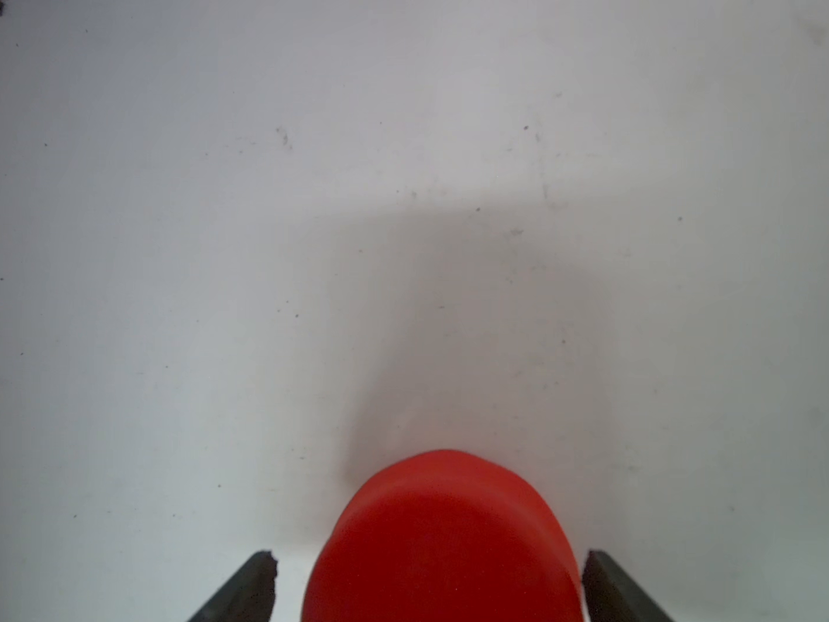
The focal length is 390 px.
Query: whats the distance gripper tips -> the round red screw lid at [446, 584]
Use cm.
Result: 0.9
